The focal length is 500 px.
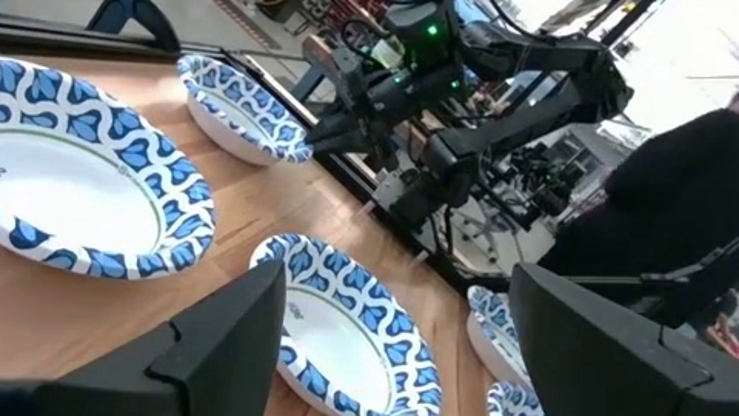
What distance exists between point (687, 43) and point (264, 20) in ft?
12.414

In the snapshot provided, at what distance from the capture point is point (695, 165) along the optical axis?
114.5cm

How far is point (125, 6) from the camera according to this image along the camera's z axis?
0.591 m

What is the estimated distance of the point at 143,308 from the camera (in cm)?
30.6

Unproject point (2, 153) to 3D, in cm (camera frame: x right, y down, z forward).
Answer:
(-23.2, -3.5, 30.9)

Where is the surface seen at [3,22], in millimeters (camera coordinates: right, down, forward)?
(-300, -152, 398)

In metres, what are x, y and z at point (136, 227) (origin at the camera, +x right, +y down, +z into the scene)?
(-0.162, 0.013, 0.343)

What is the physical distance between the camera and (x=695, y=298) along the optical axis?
70.4 cm

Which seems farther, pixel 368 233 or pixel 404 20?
pixel 368 233

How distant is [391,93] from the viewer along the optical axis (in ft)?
1.893

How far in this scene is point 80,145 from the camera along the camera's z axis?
1.185 feet

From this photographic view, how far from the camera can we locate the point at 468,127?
690 mm

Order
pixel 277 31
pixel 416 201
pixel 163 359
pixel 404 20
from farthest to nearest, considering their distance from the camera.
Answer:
pixel 277 31, pixel 416 201, pixel 404 20, pixel 163 359

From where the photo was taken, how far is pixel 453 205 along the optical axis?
737mm

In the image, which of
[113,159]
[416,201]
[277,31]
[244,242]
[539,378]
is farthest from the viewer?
[277,31]

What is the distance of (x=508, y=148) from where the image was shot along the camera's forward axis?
26.53 inches

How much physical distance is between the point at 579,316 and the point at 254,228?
1.379ft

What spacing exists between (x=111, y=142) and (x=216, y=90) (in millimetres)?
244

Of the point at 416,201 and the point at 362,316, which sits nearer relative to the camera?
the point at 362,316

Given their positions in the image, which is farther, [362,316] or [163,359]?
[362,316]

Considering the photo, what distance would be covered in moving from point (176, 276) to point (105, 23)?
0.407 meters

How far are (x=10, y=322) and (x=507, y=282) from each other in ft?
2.123

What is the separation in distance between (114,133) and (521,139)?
48.9cm
